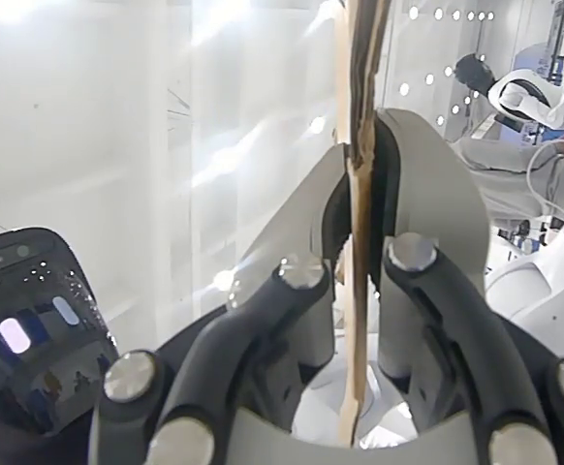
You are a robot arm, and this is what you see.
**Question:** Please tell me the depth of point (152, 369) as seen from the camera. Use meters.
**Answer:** 0.081 meters

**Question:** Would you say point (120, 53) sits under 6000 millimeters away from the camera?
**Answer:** yep

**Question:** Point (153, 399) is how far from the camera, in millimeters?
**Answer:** 78 millimeters

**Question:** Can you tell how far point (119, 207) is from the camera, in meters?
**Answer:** 4.191 meters

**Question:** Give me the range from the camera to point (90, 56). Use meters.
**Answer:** 3.681 meters

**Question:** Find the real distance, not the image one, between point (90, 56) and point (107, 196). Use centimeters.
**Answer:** 115.5 centimeters

